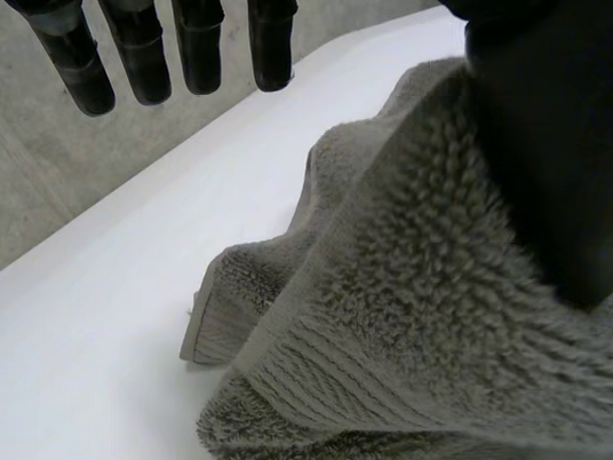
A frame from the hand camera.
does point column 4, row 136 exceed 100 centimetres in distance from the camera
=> No
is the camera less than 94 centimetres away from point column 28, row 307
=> Yes
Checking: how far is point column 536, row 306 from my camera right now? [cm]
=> 9.7 centimetres
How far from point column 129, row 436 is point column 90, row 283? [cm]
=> 22.8 centimetres
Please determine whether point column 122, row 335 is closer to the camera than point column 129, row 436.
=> No
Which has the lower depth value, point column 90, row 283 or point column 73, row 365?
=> Point column 73, row 365
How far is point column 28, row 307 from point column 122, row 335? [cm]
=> 18.6 centimetres
